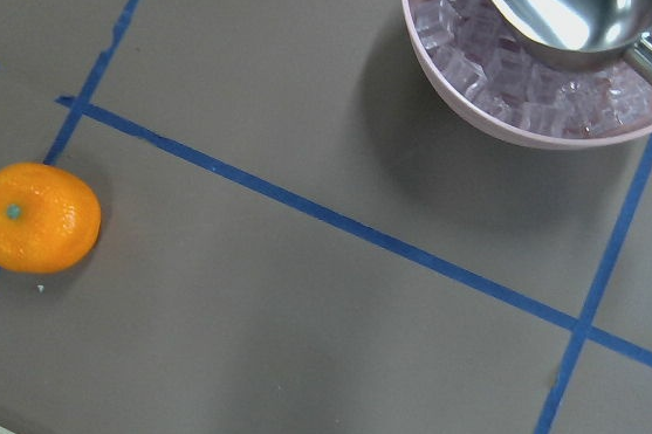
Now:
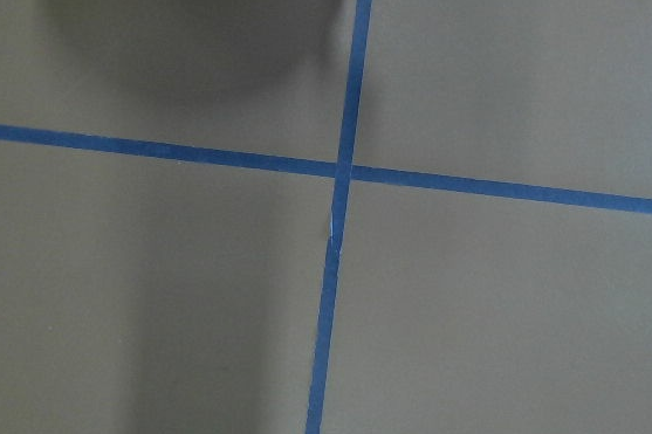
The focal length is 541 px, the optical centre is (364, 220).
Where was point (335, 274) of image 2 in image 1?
[549, 422]
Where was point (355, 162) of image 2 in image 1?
[594, 323]
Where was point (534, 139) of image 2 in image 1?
out of view
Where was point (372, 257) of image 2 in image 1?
[588, 417]
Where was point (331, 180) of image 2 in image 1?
[569, 333]
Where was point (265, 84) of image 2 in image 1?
[531, 227]
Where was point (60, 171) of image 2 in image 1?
[329, 249]
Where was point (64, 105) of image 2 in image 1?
[351, 193]
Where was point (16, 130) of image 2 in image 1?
[303, 202]
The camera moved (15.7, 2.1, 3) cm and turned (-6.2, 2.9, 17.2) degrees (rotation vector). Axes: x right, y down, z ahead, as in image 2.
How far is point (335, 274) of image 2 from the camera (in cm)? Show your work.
Match in image 1: (549, 422)
Lens distortion: small
With the camera's turn undone = (549, 422) rotated by (6.2, -2.9, -17.2) degrees = (555, 300)
Parallax in x = 555 - 335 = 220 px
Pixels from centre = 555 - 364 = 191 px
Depth = (focal length * move right - pixels from centre * move ahead) / parallax = (541 * 15.7 - 191 * 3) / 220 = (8493.7 - 573) / 220 = 7920.7 / 220 = 36.0 cm
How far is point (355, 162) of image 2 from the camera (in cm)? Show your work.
Match in image 1: (594, 323)
Lens distortion: small
With the camera's turn undone = (594, 323) rotated by (6.2, -2.9, -17.2) degrees = (572, 197)
Parallax in x = 572 - 355 = 217 px
Pixels from centre = 572 - 364 = 208 px
Depth = (focal length * move right - pixels from centre * move ahead) / parallax = (541 * 15.7 - 208 * 3) / 217 = (8493.7 - 624) / 217 = 7869.7 / 217 = 36.3 cm
